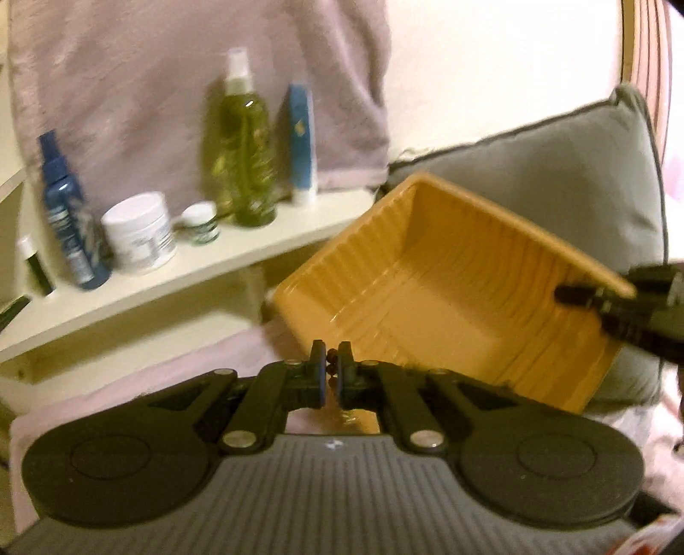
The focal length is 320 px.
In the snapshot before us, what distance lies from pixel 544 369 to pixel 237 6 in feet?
1.459

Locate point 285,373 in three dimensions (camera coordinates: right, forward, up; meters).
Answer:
(-0.015, 0.097, -0.032)

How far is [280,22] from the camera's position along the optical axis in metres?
0.255

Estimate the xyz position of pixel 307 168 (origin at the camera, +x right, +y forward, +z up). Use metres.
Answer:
(-0.029, 0.335, 0.113)

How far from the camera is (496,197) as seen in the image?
0.320 metres

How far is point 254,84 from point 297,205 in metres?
0.147

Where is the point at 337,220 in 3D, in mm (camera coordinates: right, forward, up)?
(3, 336, 54)

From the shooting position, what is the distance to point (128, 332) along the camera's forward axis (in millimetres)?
335

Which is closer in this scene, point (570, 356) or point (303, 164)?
point (570, 356)

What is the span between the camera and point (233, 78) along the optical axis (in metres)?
0.245

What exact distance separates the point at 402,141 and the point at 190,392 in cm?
50.8

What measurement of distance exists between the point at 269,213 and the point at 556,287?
283 mm

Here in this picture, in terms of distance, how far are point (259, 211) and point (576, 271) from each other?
0.297 m

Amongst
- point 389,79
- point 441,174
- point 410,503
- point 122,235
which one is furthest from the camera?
point 389,79

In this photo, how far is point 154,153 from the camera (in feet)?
0.862

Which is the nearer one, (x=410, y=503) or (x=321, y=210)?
(x=410, y=503)

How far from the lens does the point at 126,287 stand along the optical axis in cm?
24.8

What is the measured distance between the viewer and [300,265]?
0.344 meters

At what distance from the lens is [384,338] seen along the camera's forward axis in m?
0.311

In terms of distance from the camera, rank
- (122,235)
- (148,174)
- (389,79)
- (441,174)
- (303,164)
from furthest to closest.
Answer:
(389,79) > (441,174) > (303,164) > (148,174) > (122,235)

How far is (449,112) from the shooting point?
0.515 meters

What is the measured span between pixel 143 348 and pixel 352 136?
363mm

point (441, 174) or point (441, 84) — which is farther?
point (441, 84)
